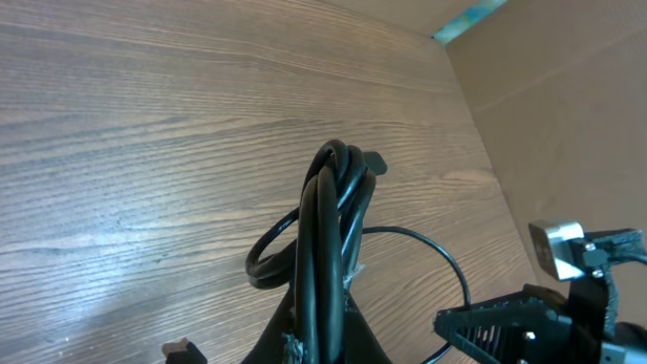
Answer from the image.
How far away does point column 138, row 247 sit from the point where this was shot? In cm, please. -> Approximately 33.0 centimeters.
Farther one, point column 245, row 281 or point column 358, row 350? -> The more distant is point column 245, row 281.
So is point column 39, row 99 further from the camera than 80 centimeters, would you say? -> No
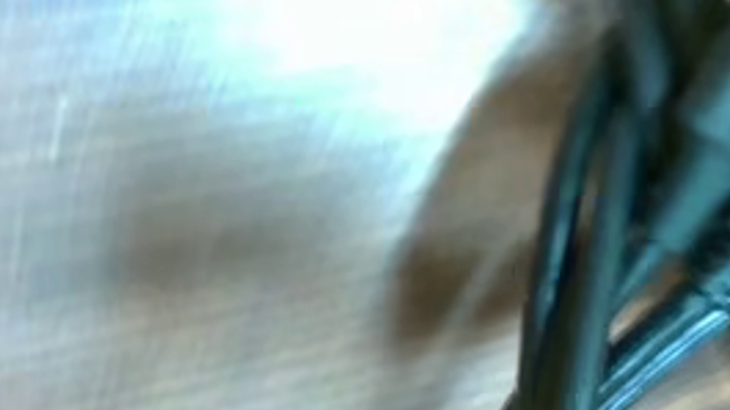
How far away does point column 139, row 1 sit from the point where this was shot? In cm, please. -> Approximately 15.5 centimeters.
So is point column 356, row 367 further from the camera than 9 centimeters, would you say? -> Yes
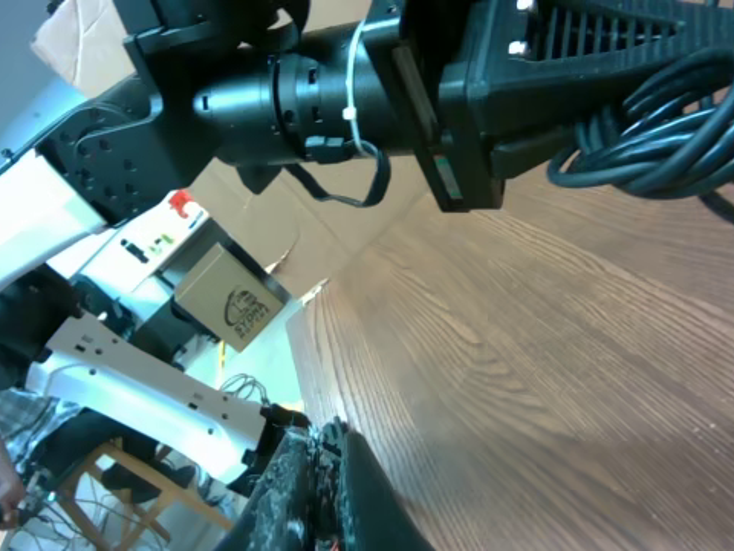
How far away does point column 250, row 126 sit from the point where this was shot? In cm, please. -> Approximately 21.2 centimeters.
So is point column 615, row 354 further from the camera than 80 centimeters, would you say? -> No
